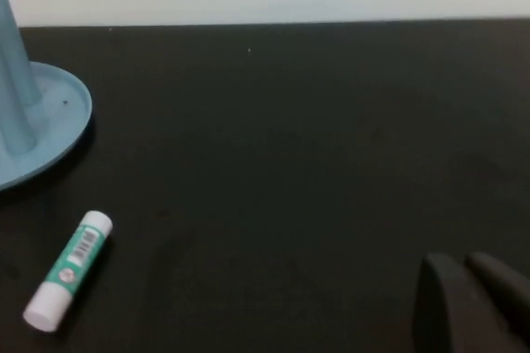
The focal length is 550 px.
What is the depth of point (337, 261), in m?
0.344
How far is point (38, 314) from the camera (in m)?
0.296
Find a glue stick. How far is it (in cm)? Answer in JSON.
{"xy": [44, 313], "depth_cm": 29.5}
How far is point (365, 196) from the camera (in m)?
0.386
